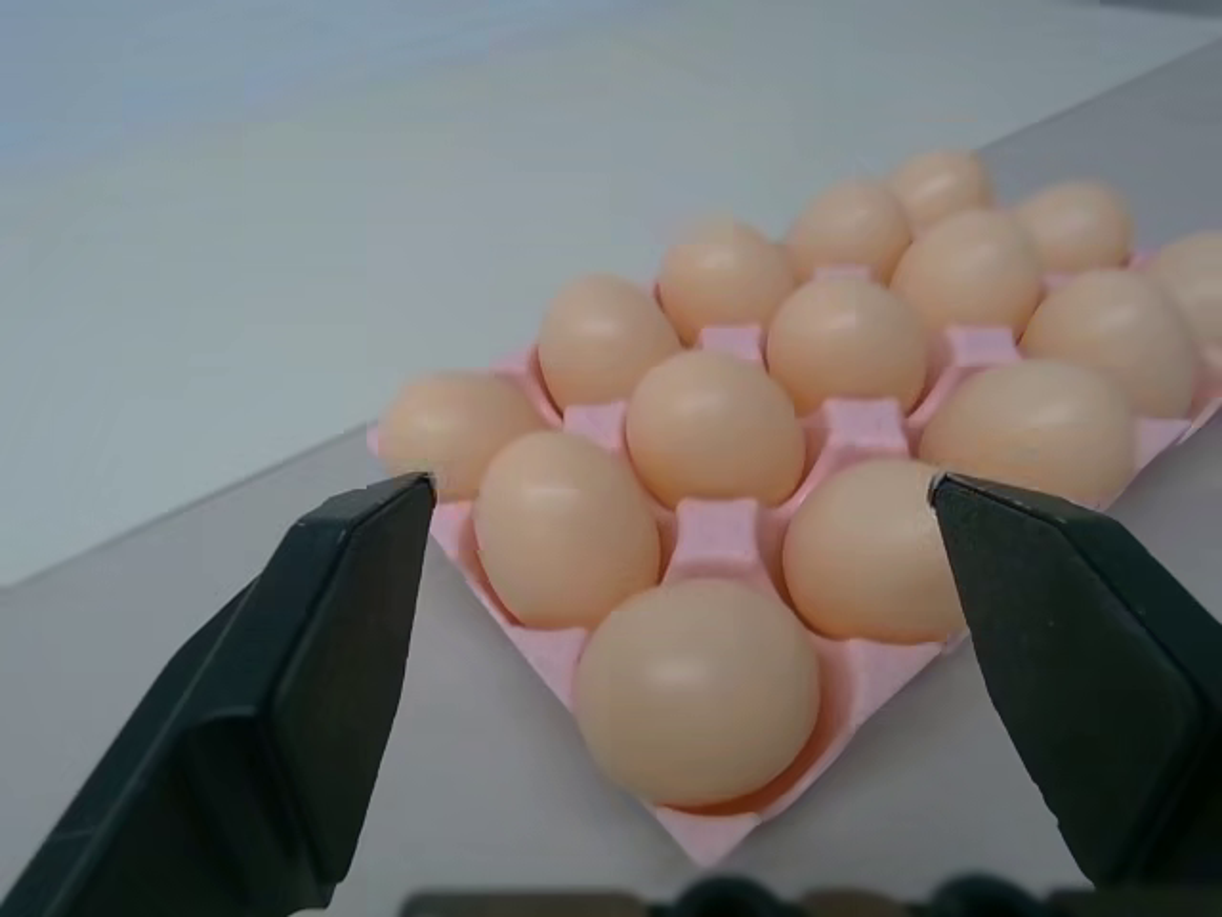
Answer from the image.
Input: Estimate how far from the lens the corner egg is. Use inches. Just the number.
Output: 4.8
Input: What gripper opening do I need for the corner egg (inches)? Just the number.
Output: 1.7
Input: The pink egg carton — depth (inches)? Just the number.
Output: 6.1
